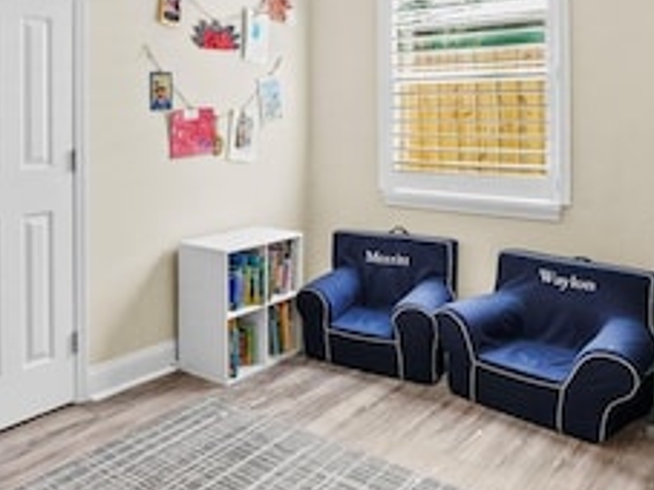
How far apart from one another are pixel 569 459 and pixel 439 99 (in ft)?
6.03

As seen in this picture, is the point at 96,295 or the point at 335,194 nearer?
the point at 96,295

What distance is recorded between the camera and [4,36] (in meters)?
2.57

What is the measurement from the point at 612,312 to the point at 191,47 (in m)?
2.21

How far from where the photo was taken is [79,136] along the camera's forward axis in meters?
2.96

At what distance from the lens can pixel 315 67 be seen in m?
4.40

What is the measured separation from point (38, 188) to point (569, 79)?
8.23 ft

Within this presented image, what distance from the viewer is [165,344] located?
3.58m

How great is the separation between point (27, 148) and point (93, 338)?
915 mm

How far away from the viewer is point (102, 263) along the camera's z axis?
3177mm

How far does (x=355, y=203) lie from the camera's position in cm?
439

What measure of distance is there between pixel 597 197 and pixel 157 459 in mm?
2335

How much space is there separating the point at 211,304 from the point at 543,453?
1.44 meters

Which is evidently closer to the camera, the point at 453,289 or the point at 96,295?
the point at 96,295

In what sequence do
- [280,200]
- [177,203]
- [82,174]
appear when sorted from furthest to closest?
[280,200] > [177,203] > [82,174]

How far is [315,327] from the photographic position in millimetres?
3886

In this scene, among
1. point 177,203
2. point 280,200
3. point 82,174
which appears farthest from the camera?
point 280,200

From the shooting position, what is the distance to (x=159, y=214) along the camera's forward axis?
137 inches

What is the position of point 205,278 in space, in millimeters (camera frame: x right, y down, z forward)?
(-603, 150, 3507)

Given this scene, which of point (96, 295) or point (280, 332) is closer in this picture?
point (96, 295)

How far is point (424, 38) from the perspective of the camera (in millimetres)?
4053

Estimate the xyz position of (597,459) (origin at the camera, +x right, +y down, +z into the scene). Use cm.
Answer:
(92, 74, 311)

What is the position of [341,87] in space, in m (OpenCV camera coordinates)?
(0.05, -0.93, 4.33)
